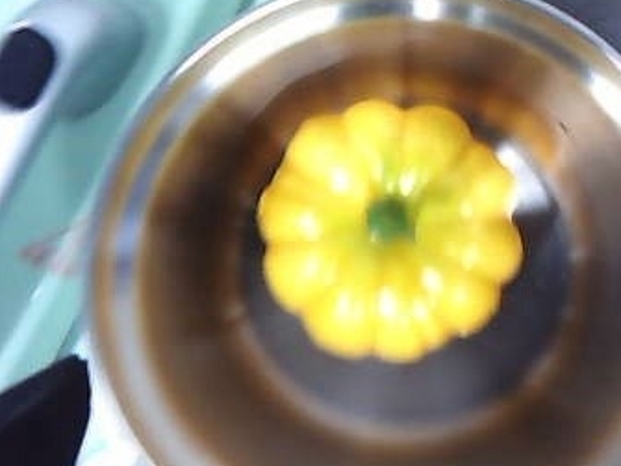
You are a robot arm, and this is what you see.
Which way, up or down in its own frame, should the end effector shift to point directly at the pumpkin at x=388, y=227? Down.
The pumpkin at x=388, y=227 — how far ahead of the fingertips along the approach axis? 4.3 inches.
